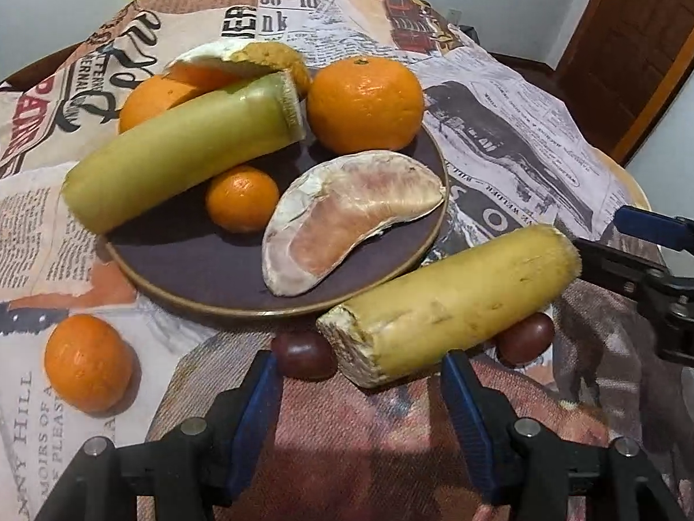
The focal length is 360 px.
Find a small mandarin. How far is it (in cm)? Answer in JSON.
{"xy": [241, 199], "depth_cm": 14.2}
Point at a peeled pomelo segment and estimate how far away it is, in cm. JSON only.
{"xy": [351, 218], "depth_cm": 15.8}
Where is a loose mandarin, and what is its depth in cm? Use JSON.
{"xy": [88, 364], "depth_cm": 9.2}
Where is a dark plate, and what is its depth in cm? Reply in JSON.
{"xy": [224, 289], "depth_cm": 13.6}
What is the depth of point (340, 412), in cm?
12.3
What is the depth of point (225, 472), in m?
0.065
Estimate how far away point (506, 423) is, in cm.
7.5
